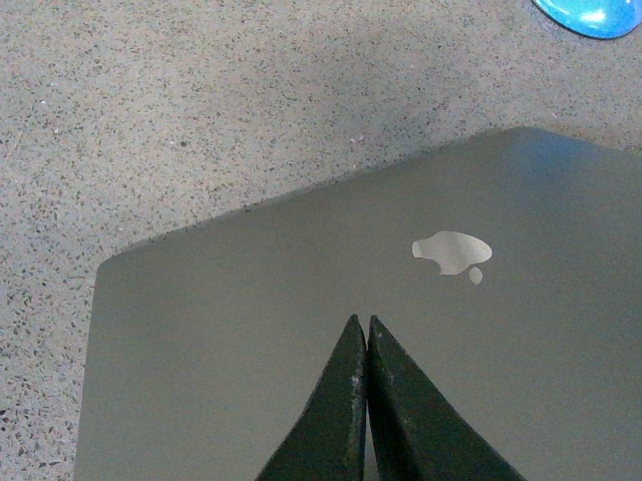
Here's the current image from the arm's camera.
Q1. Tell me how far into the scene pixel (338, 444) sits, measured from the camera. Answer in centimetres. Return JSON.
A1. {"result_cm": 6.1}

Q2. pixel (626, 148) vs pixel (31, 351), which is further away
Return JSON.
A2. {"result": "pixel (626, 148)"}

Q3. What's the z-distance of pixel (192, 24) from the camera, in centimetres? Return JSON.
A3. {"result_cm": 27.8}

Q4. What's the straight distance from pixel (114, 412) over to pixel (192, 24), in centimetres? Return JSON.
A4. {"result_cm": 25.2}

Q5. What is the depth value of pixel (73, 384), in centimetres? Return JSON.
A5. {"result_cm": 19.4}

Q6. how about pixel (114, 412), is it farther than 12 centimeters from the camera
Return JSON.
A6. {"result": true}

